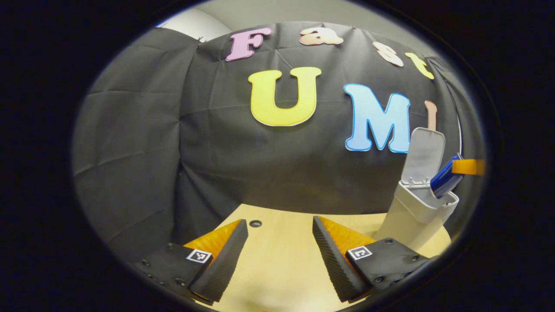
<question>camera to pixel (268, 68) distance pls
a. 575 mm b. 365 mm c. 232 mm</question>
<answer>a</answer>
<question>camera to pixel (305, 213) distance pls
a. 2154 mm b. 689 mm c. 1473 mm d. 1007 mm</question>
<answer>b</answer>
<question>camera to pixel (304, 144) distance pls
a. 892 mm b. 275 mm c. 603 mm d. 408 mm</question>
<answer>c</answer>
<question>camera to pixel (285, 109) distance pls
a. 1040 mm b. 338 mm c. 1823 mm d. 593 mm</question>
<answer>d</answer>
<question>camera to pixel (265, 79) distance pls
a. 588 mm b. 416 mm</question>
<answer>a</answer>
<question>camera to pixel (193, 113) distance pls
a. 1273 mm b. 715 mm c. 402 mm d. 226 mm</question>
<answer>b</answer>
